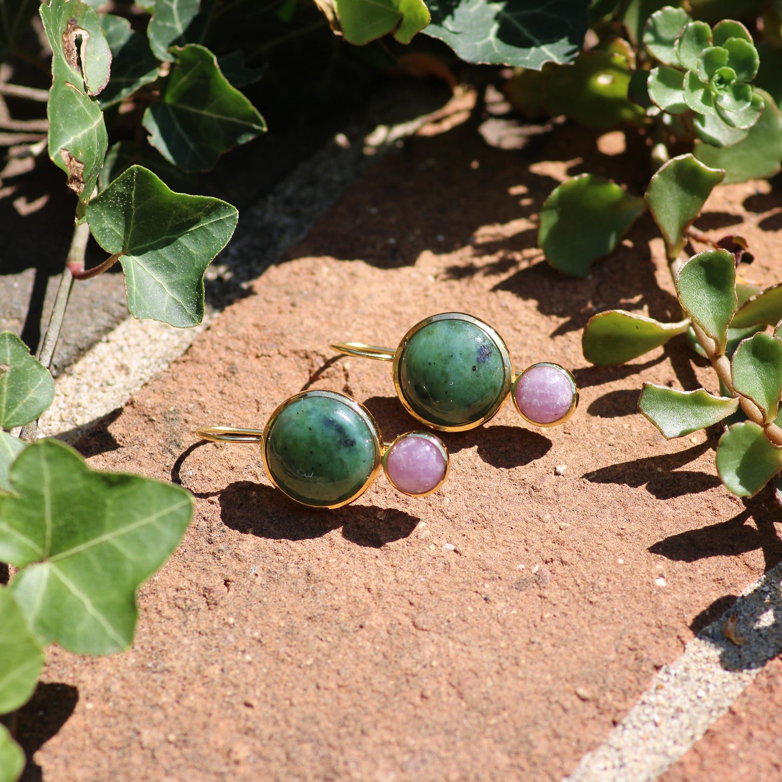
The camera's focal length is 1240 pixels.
Question: the gold bezel setting at (x=351, y=407) how wide
In cm, please. Leave out the unit.
Answer: 1.5

Question: Set the gripper width for the round green stone at (x=321, y=451): how wide is it in cm? Leave out the unit.
Answer: 1.4

